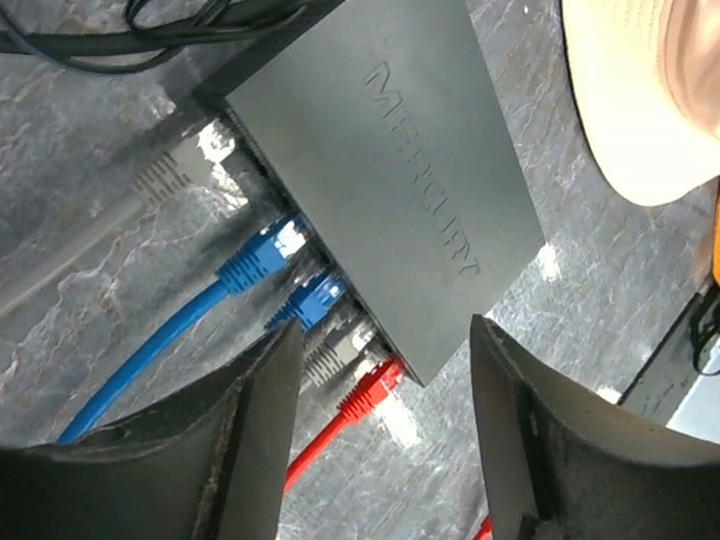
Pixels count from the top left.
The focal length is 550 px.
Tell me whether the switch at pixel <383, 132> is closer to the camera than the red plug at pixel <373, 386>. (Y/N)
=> Y.
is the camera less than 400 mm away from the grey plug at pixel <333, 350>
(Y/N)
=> Y.
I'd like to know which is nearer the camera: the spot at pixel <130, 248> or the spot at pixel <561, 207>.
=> The spot at pixel <130, 248>.
